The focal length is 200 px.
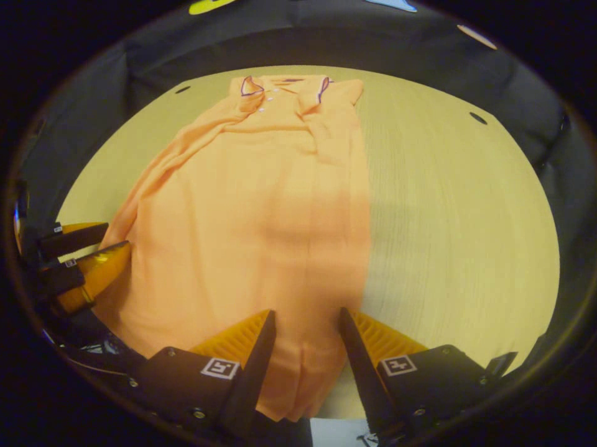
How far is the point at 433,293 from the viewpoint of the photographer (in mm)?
130

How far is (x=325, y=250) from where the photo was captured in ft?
0.50

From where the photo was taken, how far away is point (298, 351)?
12.1 centimetres

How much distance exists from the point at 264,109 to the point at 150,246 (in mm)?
262

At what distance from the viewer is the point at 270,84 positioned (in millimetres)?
313

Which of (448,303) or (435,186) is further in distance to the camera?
(435,186)

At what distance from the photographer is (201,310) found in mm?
139

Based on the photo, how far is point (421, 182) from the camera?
18.2 cm

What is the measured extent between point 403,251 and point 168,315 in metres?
0.22

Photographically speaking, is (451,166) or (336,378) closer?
(336,378)

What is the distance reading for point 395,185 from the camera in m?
0.18

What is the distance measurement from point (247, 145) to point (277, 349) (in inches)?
9.34

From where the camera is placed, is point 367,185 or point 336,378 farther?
point 367,185

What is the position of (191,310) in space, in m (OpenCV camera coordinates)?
(-0.094, 0.084, 0.139)

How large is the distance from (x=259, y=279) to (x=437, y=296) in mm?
151

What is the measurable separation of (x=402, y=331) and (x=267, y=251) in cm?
13.2

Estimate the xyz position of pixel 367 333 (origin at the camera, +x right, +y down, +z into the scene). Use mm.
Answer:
(41, 75, 98)

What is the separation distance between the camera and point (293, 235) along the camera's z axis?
161 millimetres

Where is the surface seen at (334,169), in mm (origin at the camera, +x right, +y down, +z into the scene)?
(35, -60, 187)

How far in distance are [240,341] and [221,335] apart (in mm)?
14

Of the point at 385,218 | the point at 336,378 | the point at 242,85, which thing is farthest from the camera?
the point at 242,85

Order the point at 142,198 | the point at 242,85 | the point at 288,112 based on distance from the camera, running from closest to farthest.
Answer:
the point at 142,198 < the point at 288,112 < the point at 242,85

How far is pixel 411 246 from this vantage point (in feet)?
0.49
